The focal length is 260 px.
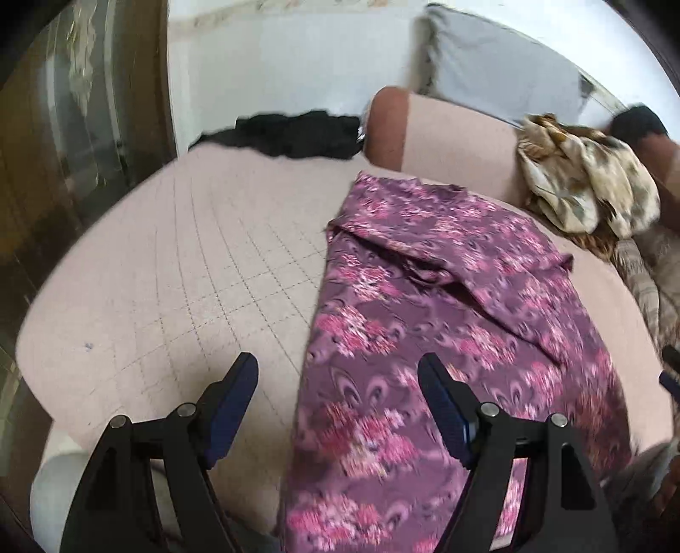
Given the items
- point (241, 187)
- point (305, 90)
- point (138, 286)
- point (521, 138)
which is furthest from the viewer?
point (305, 90)

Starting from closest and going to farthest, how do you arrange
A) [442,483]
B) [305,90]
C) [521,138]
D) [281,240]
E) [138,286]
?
[442,483] → [138,286] → [281,240] → [521,138] → [305,90]

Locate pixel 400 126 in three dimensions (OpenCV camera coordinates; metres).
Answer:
(0.162, -0.406, 0.569)

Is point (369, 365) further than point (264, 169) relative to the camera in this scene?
No

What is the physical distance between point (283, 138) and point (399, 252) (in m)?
0.425

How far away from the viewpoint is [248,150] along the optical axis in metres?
0.522

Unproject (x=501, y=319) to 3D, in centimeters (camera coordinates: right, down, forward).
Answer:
(18.5, 4.0, 25.0)

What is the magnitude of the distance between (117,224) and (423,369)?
0.470 metres

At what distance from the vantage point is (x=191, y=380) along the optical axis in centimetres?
17.6

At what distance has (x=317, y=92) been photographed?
74.5 centimetres

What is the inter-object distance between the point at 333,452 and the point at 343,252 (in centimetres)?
21.0

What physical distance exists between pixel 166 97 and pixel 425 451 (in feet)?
4.161

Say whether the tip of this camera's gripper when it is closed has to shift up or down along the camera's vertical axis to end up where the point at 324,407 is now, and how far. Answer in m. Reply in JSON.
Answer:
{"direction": "down", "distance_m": 0.055}

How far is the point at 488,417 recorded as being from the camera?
63mm

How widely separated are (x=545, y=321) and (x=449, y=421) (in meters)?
0.287

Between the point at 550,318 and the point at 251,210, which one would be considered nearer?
the point at 550,318

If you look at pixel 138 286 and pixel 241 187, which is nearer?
pixel 138 286

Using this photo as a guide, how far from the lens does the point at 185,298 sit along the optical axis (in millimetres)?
229

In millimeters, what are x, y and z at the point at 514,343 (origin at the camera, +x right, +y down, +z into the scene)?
(195, 66, 233)

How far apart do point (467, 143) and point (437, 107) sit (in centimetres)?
13.1

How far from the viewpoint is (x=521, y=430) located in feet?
0.187

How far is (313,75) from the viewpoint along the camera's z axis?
27.49 inches

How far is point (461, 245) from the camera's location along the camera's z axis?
0.335m

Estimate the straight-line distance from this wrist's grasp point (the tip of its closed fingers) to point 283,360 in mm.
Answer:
88

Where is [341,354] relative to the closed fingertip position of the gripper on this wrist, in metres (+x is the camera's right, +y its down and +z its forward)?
(0.003, 0.022, 0.071)

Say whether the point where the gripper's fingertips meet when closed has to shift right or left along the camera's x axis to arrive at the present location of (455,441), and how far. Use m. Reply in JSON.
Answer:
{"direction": "right", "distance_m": 0.039}

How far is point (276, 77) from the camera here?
2.338 ft
